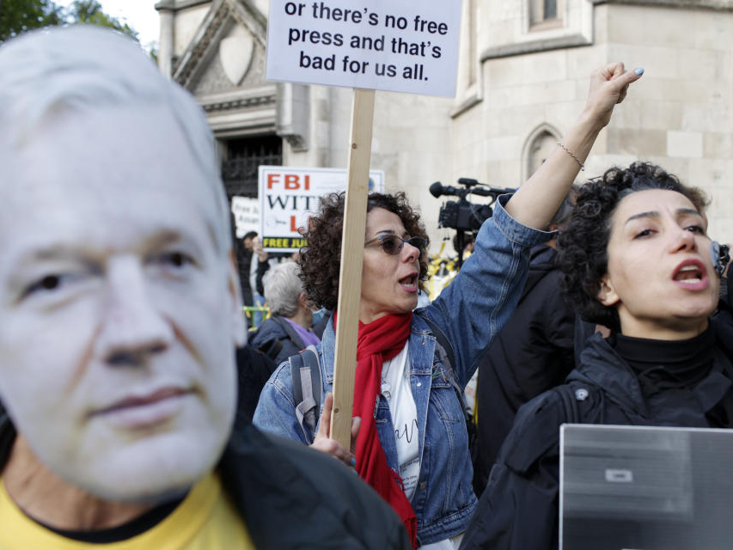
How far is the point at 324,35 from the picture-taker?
2.10 metres

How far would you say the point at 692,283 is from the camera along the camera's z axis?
72.1 inches

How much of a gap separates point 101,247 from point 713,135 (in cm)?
1063

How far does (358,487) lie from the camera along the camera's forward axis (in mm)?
1080

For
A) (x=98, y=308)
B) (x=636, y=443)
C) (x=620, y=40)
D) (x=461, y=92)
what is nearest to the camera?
(x=98, y=308)

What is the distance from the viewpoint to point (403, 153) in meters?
13.0

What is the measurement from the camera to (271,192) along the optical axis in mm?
7392

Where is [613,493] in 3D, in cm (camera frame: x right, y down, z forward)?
(44, 39, 139)

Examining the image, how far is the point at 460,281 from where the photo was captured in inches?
92.1

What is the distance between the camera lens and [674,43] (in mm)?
10040

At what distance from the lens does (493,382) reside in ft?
12.5

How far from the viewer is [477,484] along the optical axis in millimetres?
3979

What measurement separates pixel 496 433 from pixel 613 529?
2.47m

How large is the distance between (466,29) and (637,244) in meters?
10.9

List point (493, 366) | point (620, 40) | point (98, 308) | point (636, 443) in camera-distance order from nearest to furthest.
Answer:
point (98, 308) → point (636, 443) → point (493, 366) → point (620, 40)

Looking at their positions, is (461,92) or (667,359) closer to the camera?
(667,359)

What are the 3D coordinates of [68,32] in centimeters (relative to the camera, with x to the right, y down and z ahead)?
(-32, -26, 84)

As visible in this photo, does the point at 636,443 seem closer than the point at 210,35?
Yes

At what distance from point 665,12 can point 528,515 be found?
9.88 meters

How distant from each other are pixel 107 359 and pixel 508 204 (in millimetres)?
1572

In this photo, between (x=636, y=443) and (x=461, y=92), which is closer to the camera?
(x=636, y=443)

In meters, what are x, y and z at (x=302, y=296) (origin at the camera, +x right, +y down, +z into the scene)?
(-0.38, 0.13, 4.65)

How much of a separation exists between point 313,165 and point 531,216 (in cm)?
1102
